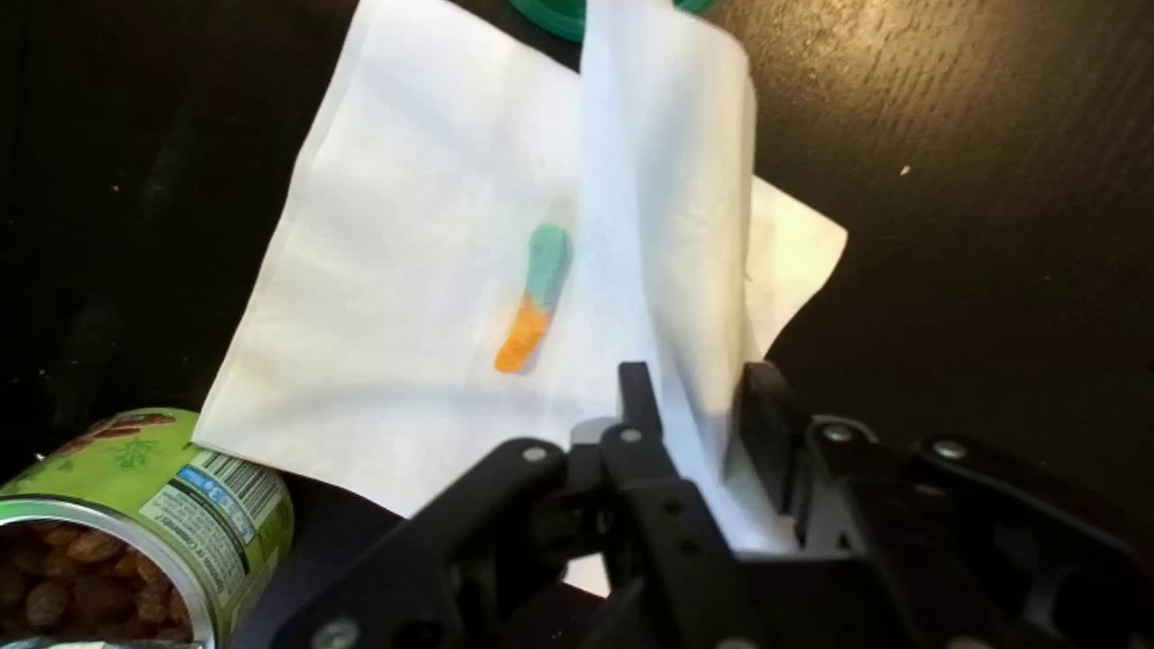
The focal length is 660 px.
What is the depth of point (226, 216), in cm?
22.1
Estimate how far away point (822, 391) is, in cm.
24.1
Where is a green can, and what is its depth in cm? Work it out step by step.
Position in the image: (186, 501)
Endpoints: (63, 448), (271, 574)
Apparent size = √((271 - 63)² + (574 - 448)²) = 243 px
Actual size ≈ 7.6 cm
Distance = focal length × actual size / apparent size = 660 × 7.6 / 243 = 20.6 cm
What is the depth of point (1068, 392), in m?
0.242
